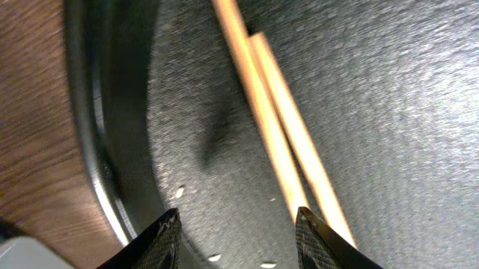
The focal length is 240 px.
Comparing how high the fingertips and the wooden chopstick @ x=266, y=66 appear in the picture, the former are lower.
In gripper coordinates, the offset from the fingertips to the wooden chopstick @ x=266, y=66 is 10 millimeters right, 58 millimeters up and 10 millimeters forward.
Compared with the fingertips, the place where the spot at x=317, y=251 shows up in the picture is lower.
